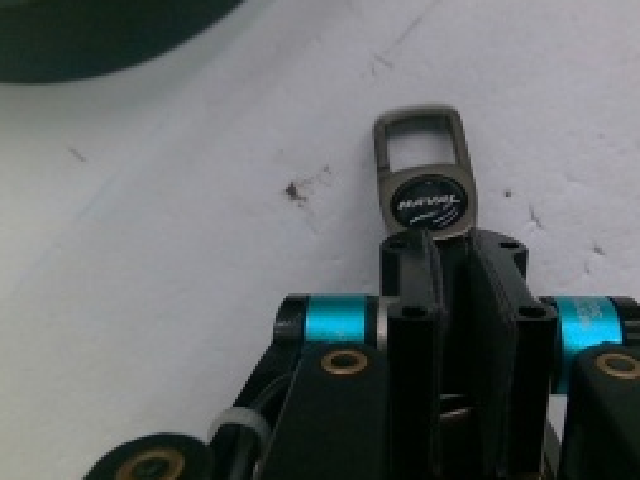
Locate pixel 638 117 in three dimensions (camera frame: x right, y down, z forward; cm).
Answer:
(8.0, -3.1, 12.8)

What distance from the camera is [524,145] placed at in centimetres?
13.2

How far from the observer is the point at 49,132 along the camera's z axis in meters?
0.153

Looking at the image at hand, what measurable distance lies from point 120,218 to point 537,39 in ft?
0.380

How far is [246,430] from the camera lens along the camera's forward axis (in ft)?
0.218

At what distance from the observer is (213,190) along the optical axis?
0.142 meters

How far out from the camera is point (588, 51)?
13.4 centimetres

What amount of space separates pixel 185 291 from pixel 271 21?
75mm

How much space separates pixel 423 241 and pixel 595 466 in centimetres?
4.8

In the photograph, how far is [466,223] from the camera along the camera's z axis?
0.106 meters

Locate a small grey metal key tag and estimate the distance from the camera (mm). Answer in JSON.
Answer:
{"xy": [428, 185], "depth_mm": 108}

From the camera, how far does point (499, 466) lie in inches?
3.03

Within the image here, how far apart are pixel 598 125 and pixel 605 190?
1.7cm

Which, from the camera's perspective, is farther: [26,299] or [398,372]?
[26,299]

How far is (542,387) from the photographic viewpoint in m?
0.075

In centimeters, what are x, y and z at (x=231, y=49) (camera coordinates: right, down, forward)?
(-2.3, -5.0, 15.0)

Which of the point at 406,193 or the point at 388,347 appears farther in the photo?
the point at 406,193
